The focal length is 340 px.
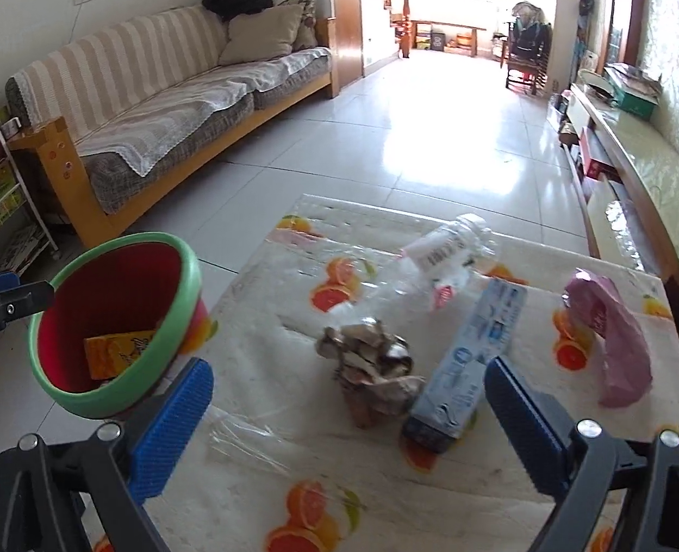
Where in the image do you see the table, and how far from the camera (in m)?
(406, 550), 0.169 m

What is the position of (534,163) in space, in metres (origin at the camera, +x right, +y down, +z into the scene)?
(0.971, -0.557, 1.400)

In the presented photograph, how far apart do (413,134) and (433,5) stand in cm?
327.5

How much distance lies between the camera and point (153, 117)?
1.018 metres

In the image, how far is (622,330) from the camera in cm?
22.0

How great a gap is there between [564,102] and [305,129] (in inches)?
64.55

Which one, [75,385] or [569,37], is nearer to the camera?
[75,385]

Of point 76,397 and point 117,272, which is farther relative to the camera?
point 117,272

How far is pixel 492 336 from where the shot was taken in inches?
9.09

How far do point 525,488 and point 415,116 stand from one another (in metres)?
1.985

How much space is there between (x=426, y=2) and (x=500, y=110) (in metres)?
2.674

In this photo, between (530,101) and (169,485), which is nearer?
(169,485)

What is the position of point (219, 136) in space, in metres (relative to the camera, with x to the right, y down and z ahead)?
(-0.508, -0.578, 1.253)

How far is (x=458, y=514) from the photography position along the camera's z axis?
18.2cm

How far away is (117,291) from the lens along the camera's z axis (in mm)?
403

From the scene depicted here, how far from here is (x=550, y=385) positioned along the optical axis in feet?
0.792

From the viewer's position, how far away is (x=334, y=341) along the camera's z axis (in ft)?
0.777

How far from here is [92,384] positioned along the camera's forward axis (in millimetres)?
343
